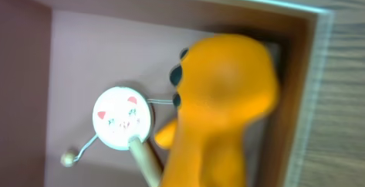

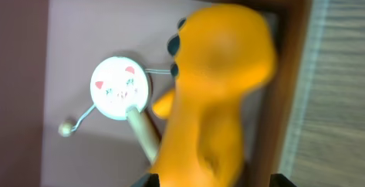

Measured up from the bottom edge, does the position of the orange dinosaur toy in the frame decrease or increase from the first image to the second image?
increase
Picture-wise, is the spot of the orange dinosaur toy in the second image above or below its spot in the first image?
above
